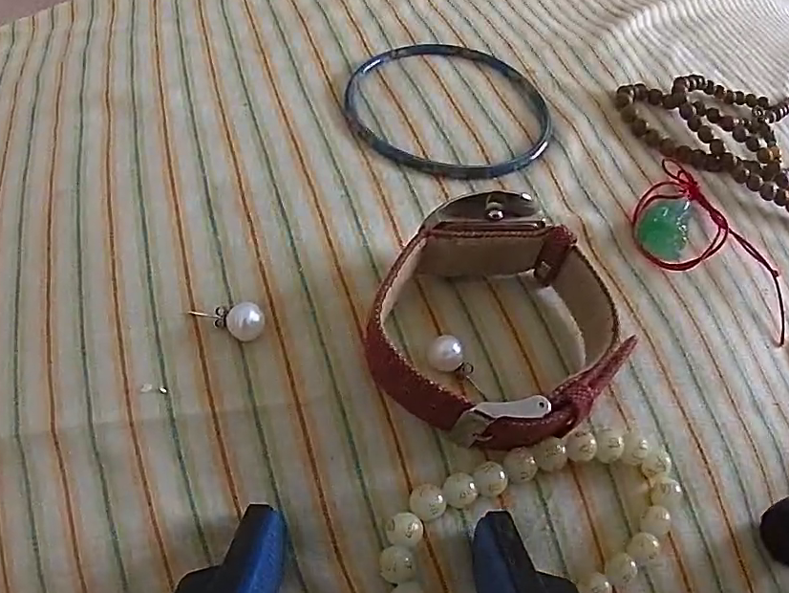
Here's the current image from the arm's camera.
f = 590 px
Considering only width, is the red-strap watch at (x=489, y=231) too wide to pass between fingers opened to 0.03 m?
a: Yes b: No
a
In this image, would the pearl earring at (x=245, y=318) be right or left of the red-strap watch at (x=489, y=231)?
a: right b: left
b
